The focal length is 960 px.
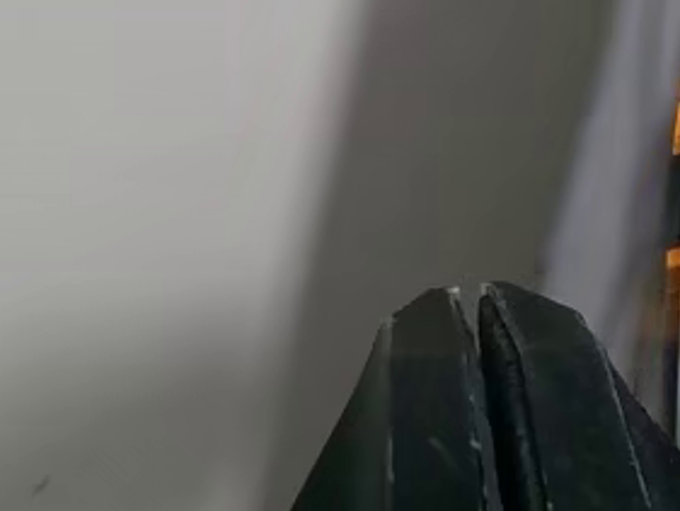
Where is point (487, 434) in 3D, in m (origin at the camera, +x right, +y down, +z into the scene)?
(0.011, 0.013, 0.072)

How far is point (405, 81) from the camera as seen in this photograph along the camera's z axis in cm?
13.1

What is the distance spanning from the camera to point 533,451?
0.066 meters

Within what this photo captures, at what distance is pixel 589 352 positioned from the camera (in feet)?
0.249

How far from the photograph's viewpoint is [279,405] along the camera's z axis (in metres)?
0.125

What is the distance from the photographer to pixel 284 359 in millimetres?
125

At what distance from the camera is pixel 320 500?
6.8 centimetres

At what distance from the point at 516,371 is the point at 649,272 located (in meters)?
0.058

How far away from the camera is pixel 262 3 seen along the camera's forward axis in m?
0.131

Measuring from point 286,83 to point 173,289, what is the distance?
0.104 feet

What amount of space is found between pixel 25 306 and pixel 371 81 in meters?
0.054

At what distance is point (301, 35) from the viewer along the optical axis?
13.1 centimetres

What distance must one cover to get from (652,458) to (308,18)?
84 mm

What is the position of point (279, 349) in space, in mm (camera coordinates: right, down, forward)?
(-8, 12, 126)

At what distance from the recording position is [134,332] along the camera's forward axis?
0.408 ft

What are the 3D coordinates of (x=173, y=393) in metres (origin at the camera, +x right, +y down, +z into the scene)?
(-0.021, 0.018, 0.124)

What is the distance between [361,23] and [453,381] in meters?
0.072
